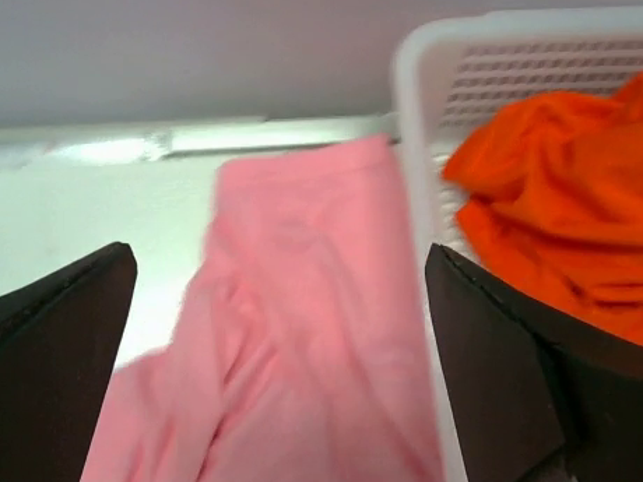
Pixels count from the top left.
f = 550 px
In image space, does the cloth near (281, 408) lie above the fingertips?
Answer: No.
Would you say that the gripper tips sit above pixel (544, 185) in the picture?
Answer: No.
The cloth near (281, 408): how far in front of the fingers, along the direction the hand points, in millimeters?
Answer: 35 millimeters.
